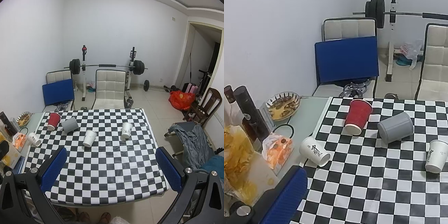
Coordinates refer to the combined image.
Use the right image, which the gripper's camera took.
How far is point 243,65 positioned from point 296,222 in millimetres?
570

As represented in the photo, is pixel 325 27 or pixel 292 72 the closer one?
pixel 292 72

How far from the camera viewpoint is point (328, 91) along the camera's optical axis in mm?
1402

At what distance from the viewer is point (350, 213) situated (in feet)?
1.718

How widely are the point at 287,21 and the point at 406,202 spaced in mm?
947

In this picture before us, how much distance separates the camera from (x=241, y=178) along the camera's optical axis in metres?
0.498

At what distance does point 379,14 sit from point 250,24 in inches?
54.94

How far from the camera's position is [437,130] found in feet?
2.181

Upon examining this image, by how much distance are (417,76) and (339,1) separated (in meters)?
1.105

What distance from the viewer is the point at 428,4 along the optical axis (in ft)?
5.981

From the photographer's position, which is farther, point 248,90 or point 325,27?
point 325,27

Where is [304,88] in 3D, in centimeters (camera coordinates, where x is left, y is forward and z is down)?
(20.0, 127.9, -14.0)

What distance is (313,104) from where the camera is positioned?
0.884m

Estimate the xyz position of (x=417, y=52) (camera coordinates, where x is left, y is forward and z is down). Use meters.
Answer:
(-0.880, 2.119, -0.669)

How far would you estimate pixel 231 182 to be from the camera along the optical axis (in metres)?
0.485

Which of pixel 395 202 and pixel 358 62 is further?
pixel 358 62

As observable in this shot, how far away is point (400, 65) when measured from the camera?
2241mm
